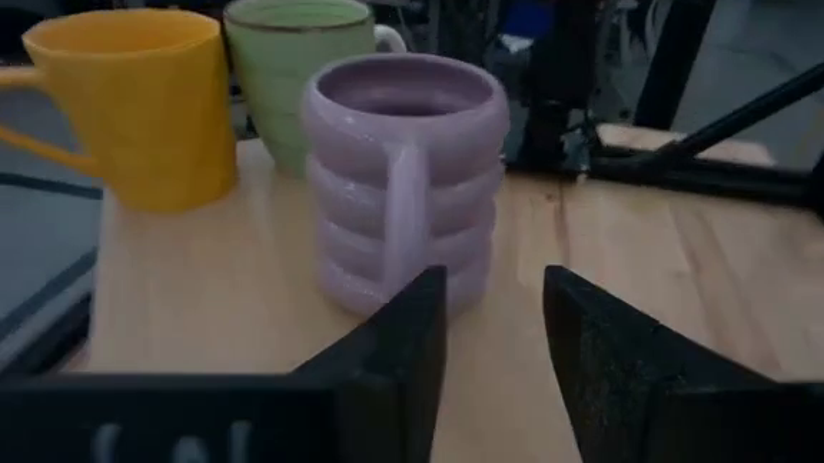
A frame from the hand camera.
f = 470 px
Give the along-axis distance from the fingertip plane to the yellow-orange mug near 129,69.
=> 134 millimeters
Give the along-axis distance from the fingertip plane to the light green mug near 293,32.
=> 172 millimeters
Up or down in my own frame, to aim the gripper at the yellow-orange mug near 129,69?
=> Up
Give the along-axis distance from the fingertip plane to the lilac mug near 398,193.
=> 44 millimeters
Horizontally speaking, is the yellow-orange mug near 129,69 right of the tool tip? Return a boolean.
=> False
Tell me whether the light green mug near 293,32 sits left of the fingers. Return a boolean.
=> True
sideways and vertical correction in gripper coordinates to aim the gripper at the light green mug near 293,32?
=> 101 millimeters left, 61 millimeters up
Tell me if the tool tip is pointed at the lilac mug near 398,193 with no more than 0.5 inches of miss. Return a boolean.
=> False
